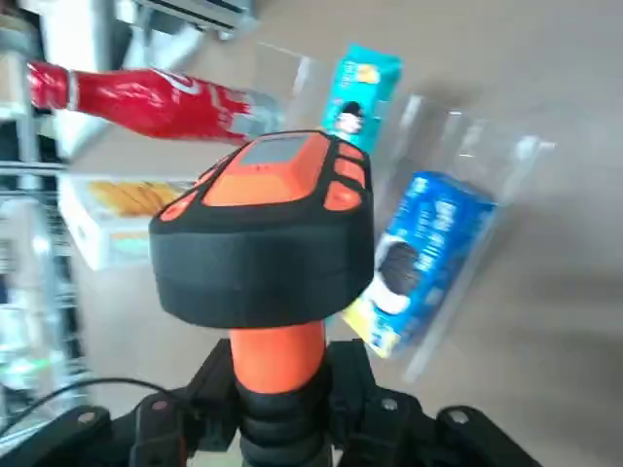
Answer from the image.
Operator: Hey, how wide's the slim red bottle at pixel <147, 100> in millimetres? Tell me briefly.
Robot: Approximately 49 mm.
Operator: Can you estimate how long the slim red bottle at pixel <147, 100> is in millimetres? Tell me briefly.
Robot: My estimate is 183 mm.
Operator: Which one's nearer, the slim red bottle at pixel <147, 100> or the blue pack at pixel <428, 255>? Tell me briefly.
Robot: The slim red bottle, it seems.
Operator: I'd like to know the distance between the blue pack at pixel <428, 255> and the slim red bottle at pixel <147, 100>. Give it in millimetres. Tell me briefly.
Robot: Roughly 256 mm in a straight line.
